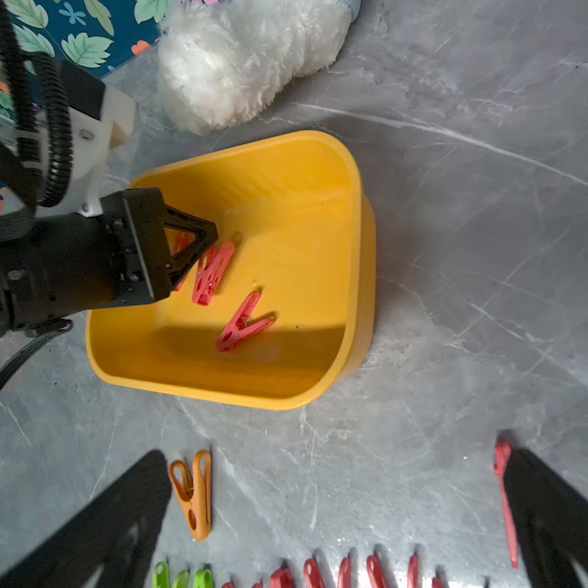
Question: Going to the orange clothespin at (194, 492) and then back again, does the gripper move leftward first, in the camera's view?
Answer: yes

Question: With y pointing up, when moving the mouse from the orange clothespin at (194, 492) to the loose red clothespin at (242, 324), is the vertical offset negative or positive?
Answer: positive

